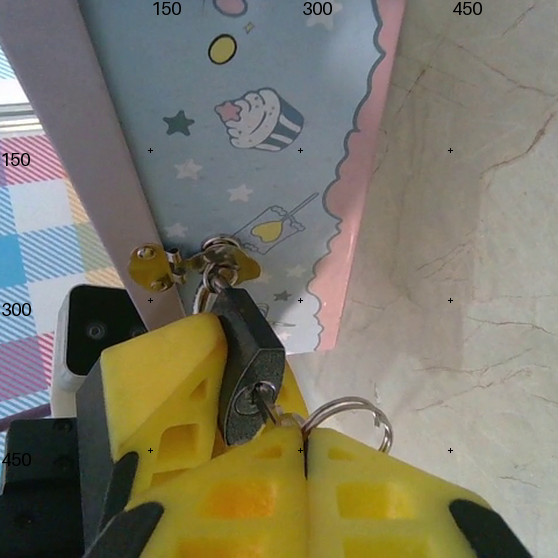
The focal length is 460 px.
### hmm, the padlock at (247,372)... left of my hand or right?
left

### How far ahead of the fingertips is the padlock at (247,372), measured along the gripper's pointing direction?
2.3 centimetres

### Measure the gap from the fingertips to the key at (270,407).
2.8 centimetres

